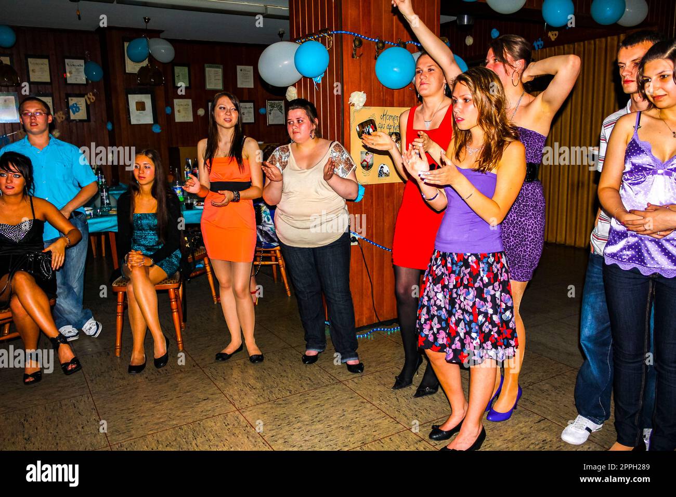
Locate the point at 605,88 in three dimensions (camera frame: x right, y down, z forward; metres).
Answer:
(3.23, -1.93, 6.20)

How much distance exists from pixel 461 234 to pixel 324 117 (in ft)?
6.77

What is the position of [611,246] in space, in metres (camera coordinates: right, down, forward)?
(1.09, -0.01, 2.04)

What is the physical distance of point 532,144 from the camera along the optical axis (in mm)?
2373

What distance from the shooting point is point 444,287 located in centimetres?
218

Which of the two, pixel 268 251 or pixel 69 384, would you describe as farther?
pixel 268 251

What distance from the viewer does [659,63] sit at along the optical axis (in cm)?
180

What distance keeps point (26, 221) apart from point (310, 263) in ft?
6.06

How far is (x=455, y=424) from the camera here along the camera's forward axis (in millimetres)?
2479

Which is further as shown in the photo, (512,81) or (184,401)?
(184,401)

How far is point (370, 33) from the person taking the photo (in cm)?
372

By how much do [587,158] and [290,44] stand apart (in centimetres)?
476

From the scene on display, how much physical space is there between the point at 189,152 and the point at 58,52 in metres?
2.45

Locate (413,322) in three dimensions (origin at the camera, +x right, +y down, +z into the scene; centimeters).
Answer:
(42, 41, 287)

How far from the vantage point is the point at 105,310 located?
465 cm

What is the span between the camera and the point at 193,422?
269 cm

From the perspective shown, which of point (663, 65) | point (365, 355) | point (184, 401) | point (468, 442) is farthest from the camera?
point (365, 355)

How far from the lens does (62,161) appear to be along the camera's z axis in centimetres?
364

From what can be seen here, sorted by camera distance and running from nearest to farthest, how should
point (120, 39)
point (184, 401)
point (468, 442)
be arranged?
point (468, 442), point (184, 401), point (120, 39)

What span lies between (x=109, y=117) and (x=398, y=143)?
640cm

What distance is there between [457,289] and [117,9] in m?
6.80

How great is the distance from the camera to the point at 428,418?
267cm

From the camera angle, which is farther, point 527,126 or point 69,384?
point 69,384
